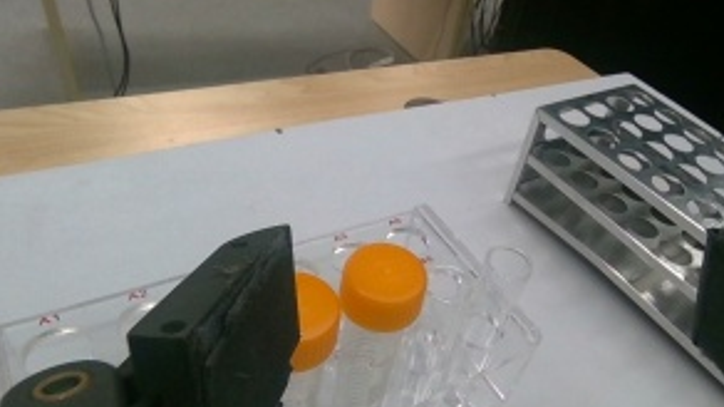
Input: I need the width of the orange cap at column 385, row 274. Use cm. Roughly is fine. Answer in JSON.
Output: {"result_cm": 2}
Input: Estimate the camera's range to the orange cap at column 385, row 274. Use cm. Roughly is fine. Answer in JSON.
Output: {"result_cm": 13}
